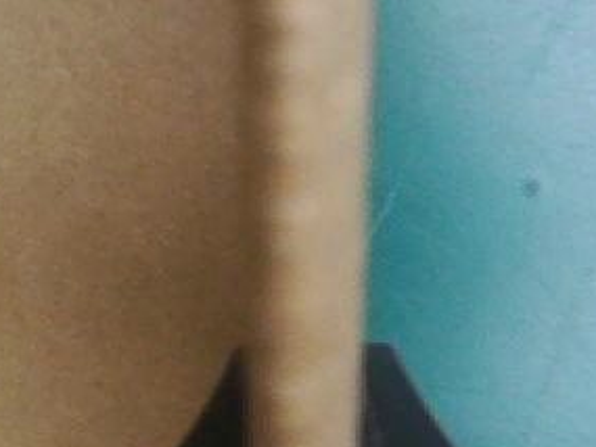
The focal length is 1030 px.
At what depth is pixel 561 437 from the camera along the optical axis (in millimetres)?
258

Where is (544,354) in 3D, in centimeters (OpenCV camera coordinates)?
(6.0, 3.2, 25.5)

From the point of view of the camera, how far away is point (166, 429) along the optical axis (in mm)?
170

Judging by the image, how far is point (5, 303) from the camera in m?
0.17

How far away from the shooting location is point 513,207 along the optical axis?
0.821 ft

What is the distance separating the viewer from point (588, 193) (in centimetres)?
24.7

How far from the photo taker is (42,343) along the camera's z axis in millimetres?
167

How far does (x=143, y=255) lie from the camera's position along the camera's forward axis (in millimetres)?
160

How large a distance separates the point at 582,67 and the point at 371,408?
0.16m

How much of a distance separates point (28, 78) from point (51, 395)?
52mm

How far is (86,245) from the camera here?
6.33 inches

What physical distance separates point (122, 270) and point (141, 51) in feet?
0.11

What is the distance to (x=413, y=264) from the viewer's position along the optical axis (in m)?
0.26

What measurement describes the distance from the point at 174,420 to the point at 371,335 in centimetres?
9.8

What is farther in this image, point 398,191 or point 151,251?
point 398,191

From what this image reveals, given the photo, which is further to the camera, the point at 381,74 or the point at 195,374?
the point at 381,74

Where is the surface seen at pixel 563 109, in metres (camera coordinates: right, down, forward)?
(0.063, -0.027, 0.245)

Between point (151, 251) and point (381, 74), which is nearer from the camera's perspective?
point (151, 251)

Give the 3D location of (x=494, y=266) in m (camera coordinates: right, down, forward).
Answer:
(0.048, 0.010, 0.253)

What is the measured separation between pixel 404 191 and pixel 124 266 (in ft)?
0.35
